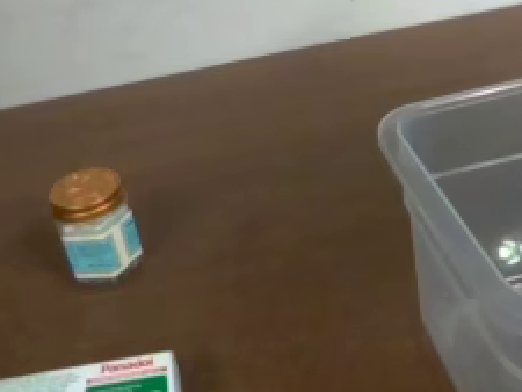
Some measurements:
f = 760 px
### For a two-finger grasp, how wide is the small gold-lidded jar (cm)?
3.9 centimetres.

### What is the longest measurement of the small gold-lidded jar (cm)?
6.1 centimetres.

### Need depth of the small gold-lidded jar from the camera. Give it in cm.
38.7 centimetres.

